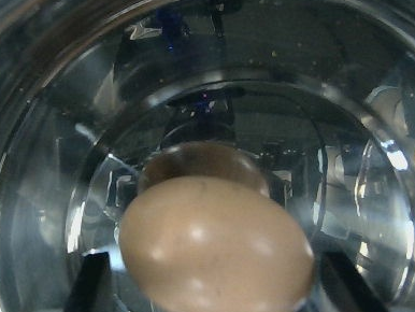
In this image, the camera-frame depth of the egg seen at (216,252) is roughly 13.3 centimeters.
